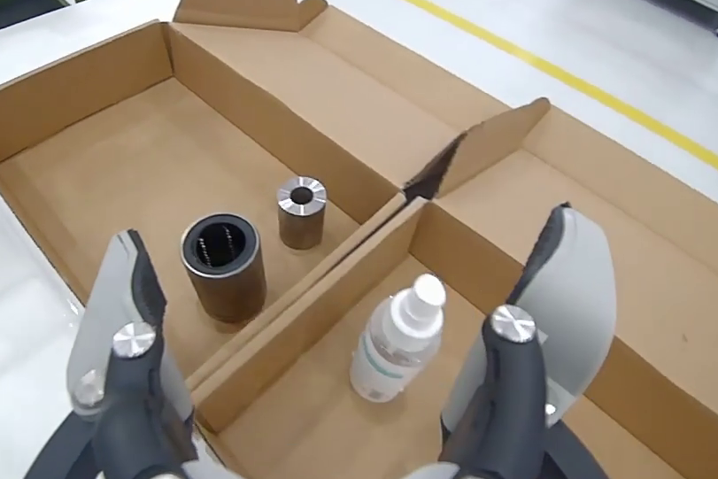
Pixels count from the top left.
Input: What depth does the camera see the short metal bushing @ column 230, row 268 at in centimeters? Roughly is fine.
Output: 27 centimeters.
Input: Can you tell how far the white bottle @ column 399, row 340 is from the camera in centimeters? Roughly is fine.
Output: 21 centimeters.
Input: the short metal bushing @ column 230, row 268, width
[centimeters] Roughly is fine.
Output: 5 centimeters.
